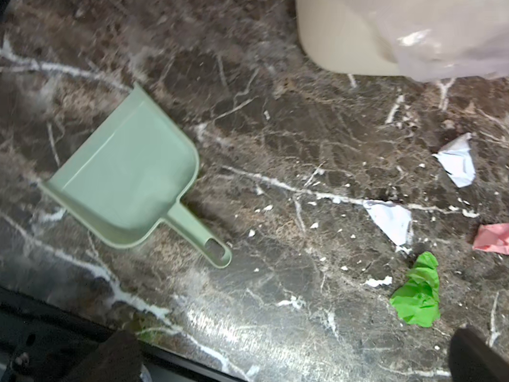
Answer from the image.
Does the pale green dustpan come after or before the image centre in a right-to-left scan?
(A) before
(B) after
B
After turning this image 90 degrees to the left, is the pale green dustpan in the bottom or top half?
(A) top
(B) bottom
B
